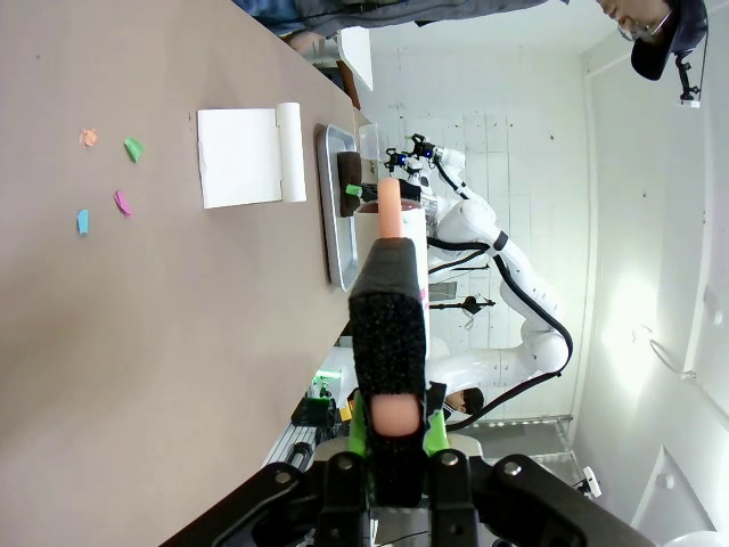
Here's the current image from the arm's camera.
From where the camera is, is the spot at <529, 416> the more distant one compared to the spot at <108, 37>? Yep
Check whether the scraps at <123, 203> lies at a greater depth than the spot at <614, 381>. Nope
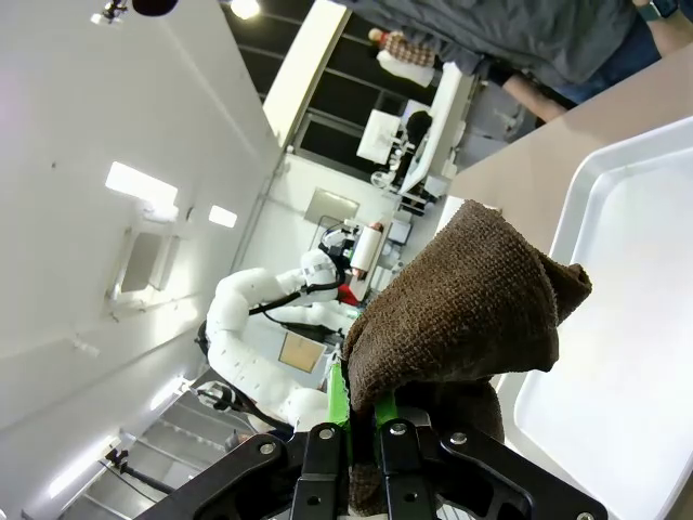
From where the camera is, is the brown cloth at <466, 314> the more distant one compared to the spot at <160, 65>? Nope
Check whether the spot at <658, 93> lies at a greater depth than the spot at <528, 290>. Yep
